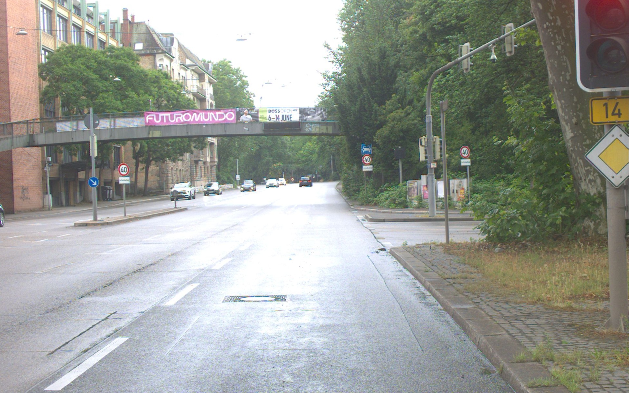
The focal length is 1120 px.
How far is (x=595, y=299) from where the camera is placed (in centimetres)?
1281

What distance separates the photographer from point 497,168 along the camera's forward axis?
58026mm

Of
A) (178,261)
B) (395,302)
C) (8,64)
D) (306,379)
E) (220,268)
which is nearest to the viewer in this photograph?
(306,379)

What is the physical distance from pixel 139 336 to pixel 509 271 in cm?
667

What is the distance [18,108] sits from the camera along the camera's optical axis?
7797cm

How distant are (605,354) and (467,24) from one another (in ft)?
196

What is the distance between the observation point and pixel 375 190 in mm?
62855

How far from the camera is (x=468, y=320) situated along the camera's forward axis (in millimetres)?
11408

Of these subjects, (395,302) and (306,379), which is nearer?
(306,379)

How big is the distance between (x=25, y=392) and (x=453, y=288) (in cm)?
751

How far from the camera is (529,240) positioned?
22.3 m

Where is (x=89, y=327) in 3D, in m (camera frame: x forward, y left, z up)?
(11.96, 2.38, -1.43)

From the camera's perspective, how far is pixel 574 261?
18.4 metres

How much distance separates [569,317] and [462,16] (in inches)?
1851

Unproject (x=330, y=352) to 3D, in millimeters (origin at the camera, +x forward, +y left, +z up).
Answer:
(10093, -162, -1433)

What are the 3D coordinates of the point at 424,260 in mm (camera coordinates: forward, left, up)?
(19906, -1983, -1190)

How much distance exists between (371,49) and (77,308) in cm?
6041

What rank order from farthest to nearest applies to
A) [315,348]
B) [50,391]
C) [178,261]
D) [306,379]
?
[178,261] > [315,348] > [306,379] > [50,391]

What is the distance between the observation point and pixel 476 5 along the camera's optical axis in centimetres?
5522

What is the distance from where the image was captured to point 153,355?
983 centimetres

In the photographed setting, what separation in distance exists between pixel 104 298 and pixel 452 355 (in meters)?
6.83

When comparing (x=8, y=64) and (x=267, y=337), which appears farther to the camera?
(x=8, y=64)

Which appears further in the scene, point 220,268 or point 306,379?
point 220,268
